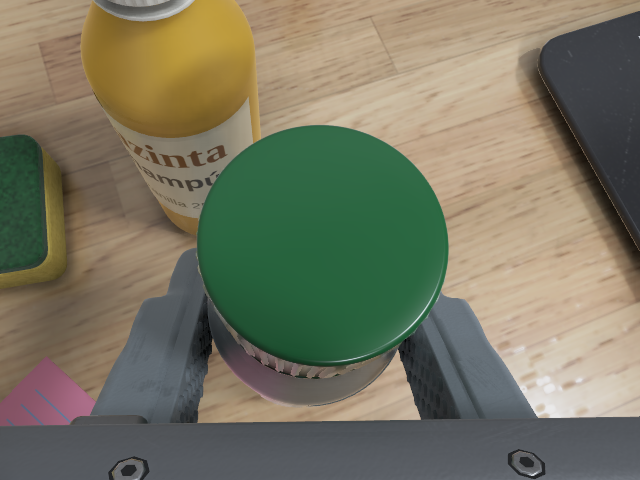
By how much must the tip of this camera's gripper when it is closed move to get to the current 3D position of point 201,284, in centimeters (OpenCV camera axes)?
(-2.5, 0.0, -2.7)

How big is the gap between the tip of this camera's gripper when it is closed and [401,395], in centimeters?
12.4

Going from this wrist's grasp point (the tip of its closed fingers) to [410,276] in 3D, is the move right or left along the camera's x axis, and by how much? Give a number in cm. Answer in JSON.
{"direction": "right", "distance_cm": 1.9}

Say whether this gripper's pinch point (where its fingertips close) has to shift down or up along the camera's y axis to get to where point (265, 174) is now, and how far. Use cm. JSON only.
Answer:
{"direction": "up", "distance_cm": 2.2}

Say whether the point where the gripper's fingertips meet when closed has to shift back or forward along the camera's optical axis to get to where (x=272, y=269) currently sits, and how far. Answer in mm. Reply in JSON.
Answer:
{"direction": "back", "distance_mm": 82}

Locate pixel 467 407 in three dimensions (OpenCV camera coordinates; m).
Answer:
(0.027, 0.031, 0.099)

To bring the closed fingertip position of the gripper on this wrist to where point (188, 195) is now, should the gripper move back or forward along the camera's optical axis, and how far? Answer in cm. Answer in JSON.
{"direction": "forward", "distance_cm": 5.3}

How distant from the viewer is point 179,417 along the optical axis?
10.1cm

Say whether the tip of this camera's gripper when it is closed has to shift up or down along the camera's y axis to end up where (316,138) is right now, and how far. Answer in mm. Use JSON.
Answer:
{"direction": "up", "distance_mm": 28}

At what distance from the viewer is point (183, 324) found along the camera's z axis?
12.0cm

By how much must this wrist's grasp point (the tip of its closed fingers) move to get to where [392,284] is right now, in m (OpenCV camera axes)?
(0.016, -0.005, -0.082)

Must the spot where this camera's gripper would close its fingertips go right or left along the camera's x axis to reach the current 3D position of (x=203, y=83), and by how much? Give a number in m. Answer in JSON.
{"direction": "left", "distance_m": 0.029}

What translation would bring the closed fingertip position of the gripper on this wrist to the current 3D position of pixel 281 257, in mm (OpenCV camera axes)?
(-1, -9, -81)

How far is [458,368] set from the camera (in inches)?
4.24

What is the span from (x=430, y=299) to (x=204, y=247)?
0.116 feet

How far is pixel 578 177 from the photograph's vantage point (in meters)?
0.302

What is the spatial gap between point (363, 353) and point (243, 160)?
1.40 inches

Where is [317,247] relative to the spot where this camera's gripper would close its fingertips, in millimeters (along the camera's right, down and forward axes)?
(5, -10, -81)

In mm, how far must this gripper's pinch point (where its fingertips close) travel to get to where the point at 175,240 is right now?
131

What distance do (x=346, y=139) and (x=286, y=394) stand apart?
2.46 inches
